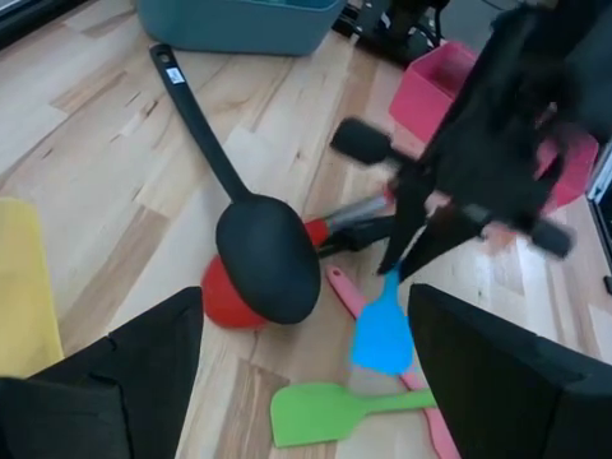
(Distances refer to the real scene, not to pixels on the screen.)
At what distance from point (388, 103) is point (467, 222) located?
0.332 meters

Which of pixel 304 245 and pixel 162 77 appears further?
pixel 162 77

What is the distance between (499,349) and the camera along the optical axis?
7.4cm

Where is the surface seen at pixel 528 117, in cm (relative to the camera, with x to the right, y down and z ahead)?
(13.9, -7.0, 27.0)

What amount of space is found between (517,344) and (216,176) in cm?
33.7

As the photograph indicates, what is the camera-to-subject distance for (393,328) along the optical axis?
311mm

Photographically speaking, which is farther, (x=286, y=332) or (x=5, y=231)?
(x=286, y=332)

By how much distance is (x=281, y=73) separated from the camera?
0.527 meters

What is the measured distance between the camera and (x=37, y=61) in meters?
0.378

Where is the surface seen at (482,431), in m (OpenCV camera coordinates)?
(0.033, 0.038, 0.080)

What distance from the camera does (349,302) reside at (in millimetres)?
349

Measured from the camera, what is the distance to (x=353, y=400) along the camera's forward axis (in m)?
0.298

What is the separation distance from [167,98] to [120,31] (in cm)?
11.6

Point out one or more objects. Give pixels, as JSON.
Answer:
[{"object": "blue blade", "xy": [383, 334]}]

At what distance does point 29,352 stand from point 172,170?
18.8 cm

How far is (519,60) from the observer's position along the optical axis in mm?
280

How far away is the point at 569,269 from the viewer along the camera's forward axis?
515 mm
